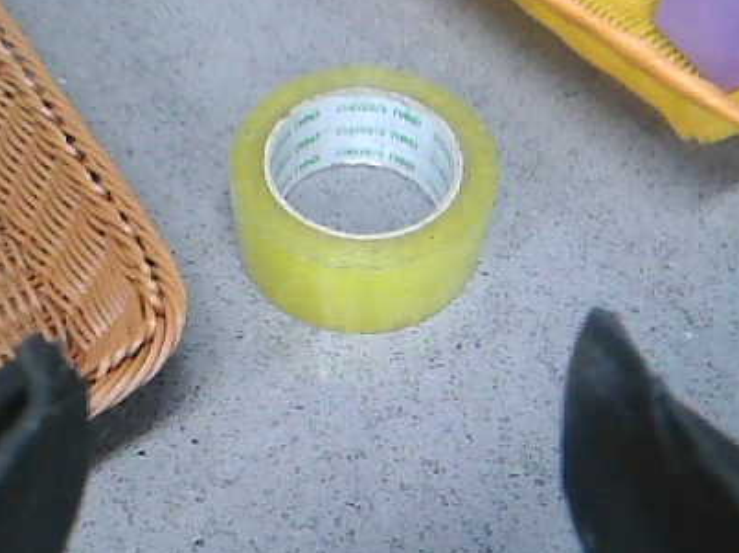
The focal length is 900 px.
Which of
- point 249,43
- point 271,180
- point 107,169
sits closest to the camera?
point 107,169

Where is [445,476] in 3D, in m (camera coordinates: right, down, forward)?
(0.028, 0.074, 0.344)

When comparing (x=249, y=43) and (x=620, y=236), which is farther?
(x=249, y=43)

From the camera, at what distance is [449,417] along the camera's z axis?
0.36 metres

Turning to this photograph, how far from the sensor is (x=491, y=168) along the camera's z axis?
0.37 meters

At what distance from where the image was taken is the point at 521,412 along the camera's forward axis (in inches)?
14.18

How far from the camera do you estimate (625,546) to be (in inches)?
3.76

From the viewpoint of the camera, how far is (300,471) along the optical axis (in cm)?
34.3

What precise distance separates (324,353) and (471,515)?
85 millimetres

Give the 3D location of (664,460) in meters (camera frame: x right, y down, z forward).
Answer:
(0.028, 0.018, 0.090)

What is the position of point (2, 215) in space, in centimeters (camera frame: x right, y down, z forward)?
(-15.6, -2.6, 38.0)

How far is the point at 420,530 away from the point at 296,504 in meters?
0.04

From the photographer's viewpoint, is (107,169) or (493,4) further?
(493,4)

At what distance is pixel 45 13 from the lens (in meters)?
0.48

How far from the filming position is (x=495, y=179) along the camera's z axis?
0.37 m

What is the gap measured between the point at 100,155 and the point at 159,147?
0.09 metres

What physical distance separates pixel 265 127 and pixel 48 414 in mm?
292

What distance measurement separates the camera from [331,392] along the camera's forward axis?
36.1 cm

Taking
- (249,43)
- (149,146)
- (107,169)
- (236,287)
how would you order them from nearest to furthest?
(107,169)
(236,287)
(149,146)
(249,43)

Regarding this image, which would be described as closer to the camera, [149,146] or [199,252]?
[199,252]

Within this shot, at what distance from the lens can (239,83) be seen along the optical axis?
1.494ft

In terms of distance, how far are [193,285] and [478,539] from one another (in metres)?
0.15

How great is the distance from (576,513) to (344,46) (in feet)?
1.31
